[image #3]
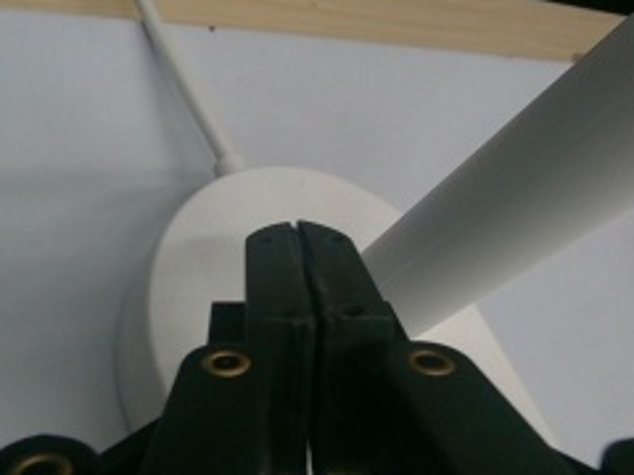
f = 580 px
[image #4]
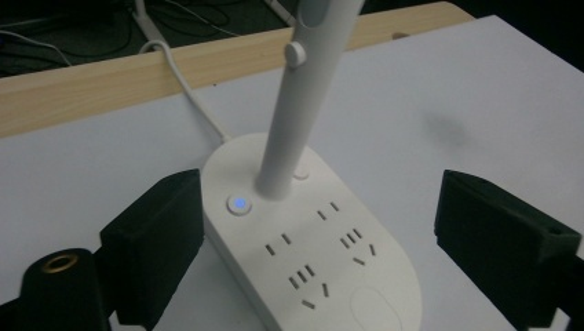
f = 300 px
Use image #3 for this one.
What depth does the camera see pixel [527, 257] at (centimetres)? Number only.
10.2
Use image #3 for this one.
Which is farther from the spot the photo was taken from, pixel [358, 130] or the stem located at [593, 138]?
pixel [358, 130]
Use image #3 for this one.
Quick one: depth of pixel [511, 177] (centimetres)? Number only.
9.4
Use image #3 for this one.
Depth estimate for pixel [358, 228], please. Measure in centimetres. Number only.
16.6
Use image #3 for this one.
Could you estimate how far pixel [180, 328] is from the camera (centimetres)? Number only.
12.2
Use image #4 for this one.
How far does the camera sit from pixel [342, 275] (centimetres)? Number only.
18.5
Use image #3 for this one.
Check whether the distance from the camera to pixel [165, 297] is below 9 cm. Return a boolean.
False
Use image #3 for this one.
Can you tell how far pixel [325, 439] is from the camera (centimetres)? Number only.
7.9
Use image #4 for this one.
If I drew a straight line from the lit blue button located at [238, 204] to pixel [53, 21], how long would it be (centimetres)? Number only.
159.6
